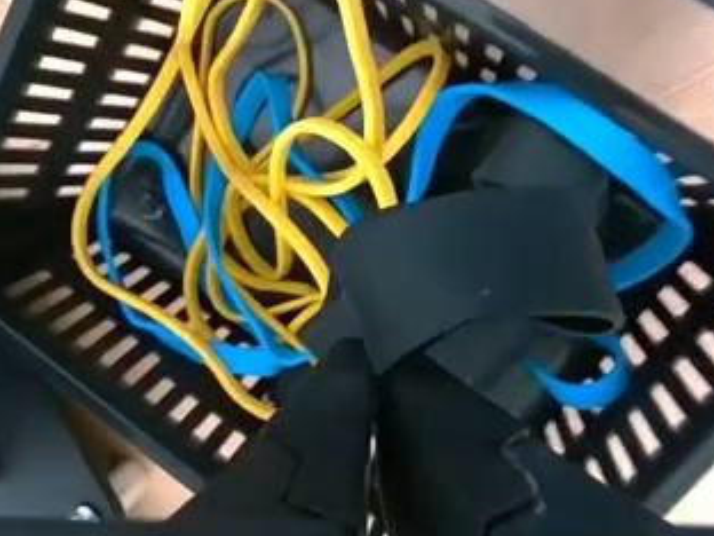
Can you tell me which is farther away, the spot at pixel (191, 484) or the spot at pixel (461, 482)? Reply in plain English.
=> The spot at pixel (191, 484), I'd say.
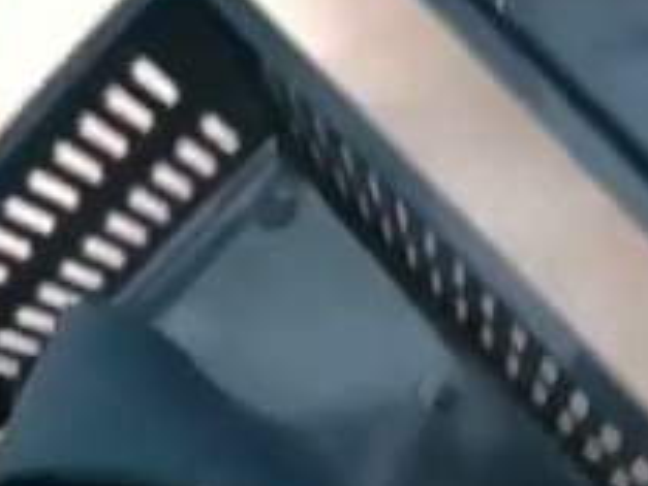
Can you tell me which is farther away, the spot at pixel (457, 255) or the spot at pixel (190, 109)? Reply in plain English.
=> The spot at pixel (190, 109), I'd say.
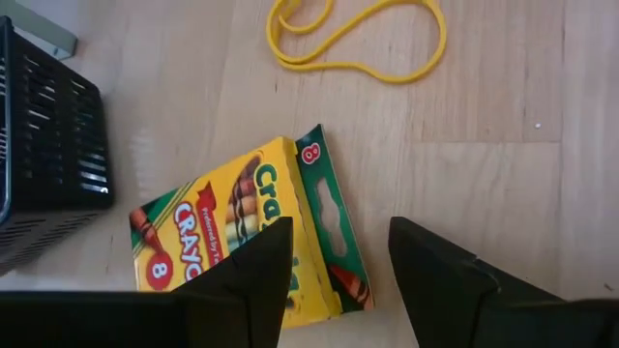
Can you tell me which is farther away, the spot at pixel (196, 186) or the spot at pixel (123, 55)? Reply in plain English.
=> The spot at pixel (123, 55), I'd say.
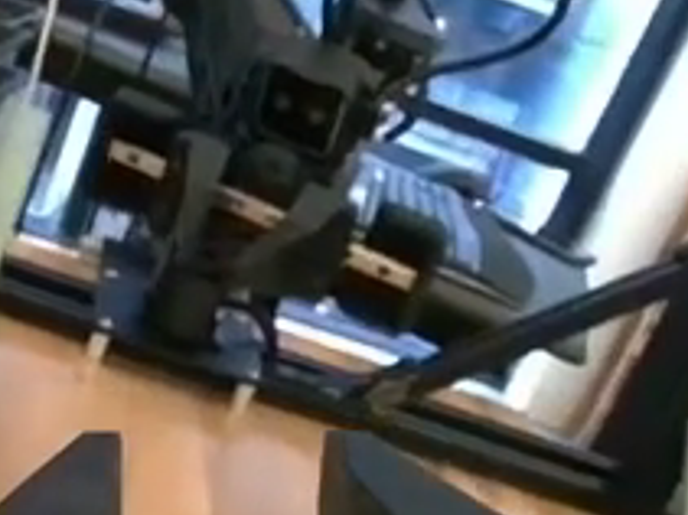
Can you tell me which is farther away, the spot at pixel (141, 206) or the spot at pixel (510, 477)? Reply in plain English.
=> The spot at pixel (510, 477), I'd say.
